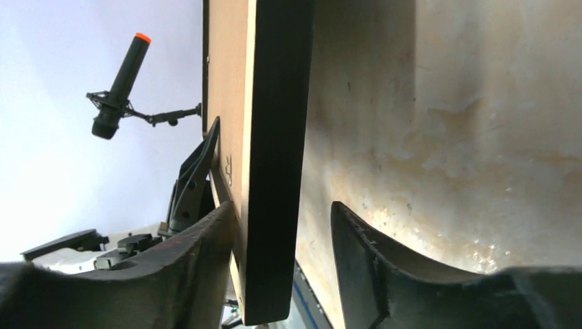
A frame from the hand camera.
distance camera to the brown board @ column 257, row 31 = 8.7 centimeters.
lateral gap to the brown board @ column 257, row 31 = Left: 0.6 centimeters.
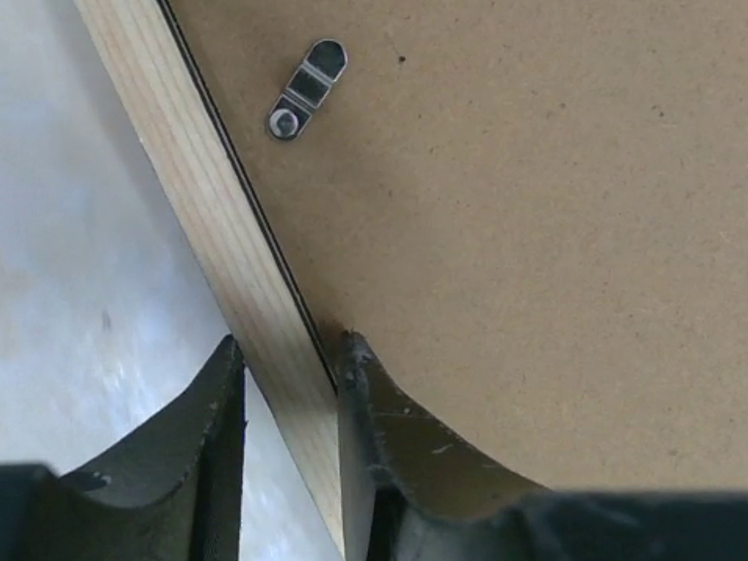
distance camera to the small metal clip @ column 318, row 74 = 14.2 centimeters.
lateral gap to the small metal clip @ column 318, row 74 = Right: 0.5 centimeters.
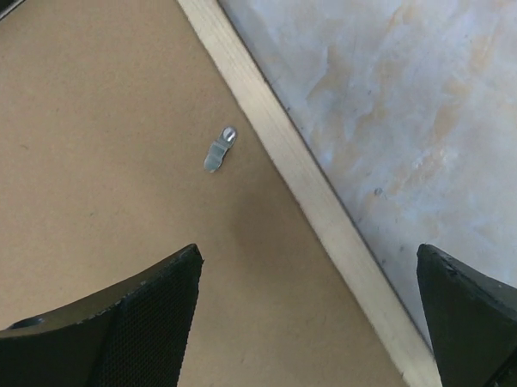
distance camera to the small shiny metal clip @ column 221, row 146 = 17.3 centimeters.
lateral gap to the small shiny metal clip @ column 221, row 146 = Left: 4.1 centimeters.
